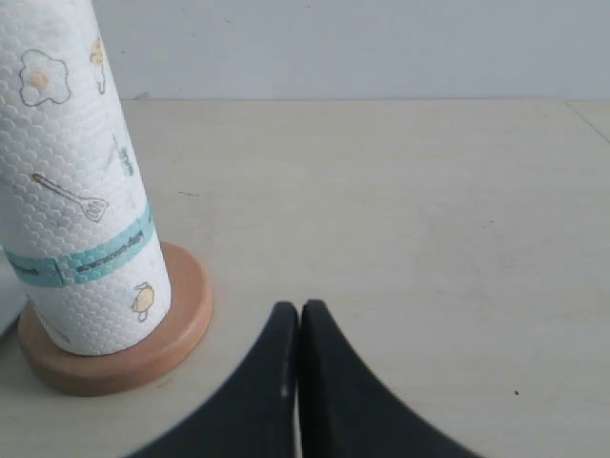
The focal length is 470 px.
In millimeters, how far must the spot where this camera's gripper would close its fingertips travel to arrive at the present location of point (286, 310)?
13

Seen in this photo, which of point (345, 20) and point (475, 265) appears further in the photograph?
point (345, 20)

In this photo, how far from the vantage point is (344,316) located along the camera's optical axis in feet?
1.119

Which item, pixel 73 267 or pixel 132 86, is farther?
pixel 132 86

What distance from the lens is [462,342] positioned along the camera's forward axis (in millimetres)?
322

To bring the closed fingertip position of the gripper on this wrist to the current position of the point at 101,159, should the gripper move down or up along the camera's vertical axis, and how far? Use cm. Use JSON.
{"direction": "up", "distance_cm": 5.5}

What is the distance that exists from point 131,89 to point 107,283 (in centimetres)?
47.0

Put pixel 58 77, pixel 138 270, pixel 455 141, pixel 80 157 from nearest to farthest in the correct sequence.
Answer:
1. pixel 58 77
2. pixel 80 157
3. pixel 138 270
4. pixel 455 141

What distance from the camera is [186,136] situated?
577 millimetres

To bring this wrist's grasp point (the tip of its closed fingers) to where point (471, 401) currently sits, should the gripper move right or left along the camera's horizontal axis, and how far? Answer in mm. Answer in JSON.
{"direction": "right", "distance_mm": 102}

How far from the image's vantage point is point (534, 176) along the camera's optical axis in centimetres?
49.2

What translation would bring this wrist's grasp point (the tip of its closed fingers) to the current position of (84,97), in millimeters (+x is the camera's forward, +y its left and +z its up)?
(87, 95, 80)

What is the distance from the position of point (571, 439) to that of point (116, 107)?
30.3cm

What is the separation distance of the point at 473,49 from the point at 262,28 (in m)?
0.273

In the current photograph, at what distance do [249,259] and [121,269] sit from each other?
143 mm

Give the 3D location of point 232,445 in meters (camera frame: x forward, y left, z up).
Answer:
(0.061, 0.009, -0.030)

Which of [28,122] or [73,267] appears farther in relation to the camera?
[73,267]

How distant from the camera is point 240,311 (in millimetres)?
346

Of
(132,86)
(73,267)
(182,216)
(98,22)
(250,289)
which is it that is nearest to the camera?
(73,267)

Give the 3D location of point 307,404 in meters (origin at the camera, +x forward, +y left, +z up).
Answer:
(0.094, -0.001, -0.039)

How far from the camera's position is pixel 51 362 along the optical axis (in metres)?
0.289

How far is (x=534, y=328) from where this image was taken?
33.1 centimetres

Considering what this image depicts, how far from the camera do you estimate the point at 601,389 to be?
0.291 meters

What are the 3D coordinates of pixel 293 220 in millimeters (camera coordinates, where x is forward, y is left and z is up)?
(435, 10, -11)

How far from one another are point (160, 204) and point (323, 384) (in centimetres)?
40.7

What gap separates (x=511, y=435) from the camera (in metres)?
0.269

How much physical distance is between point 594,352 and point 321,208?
242 mm
